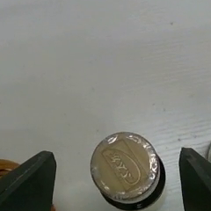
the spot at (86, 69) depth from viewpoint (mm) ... 319
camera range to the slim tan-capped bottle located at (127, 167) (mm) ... 138
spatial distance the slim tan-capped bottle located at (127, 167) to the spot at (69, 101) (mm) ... 182
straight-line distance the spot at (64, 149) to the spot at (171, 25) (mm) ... 151
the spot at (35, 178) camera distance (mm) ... 121
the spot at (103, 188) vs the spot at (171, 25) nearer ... spot at (103, 188)
